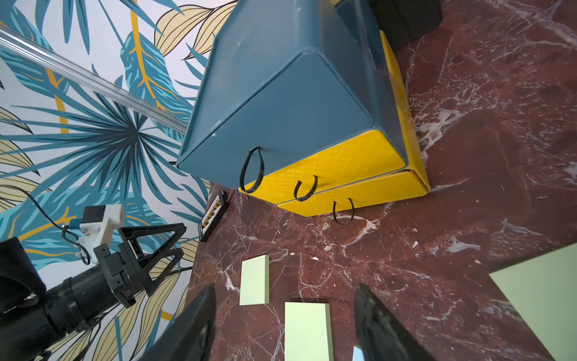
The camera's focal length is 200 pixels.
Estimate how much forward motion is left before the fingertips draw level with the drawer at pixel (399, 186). ~13.2cm
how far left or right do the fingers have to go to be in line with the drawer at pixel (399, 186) 12.5cm to the right
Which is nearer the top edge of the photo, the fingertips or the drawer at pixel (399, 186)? the drawer at pixel (399, 186)
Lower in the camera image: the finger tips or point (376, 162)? the finger tips
